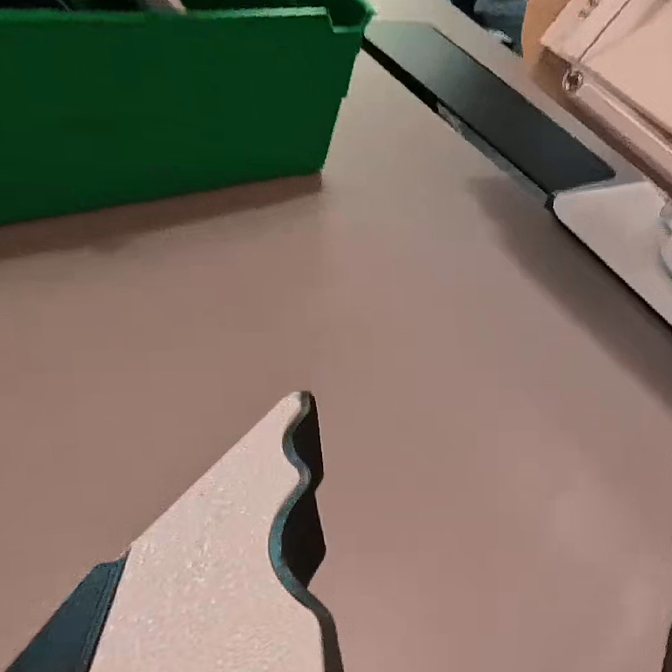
What is the depth value of point (623, 484)? approx. 331 mm
Work out how far point (547, 633) is from the camera's viewpoint. approx. 264 mm
Can you measure point (50, 82) to point (547, 633)? approx. 314 mm
Give the depth of point (50, 82) relative to the camera. approx. 359 mm
In this image, which is closer: point (138, 301) or point (191, 467)? point (191, 467)
Give me the range from the camera to point (437, 219). approx. 481 mm
Estimate the camera's range to point (317, 628). approx. 77 mm
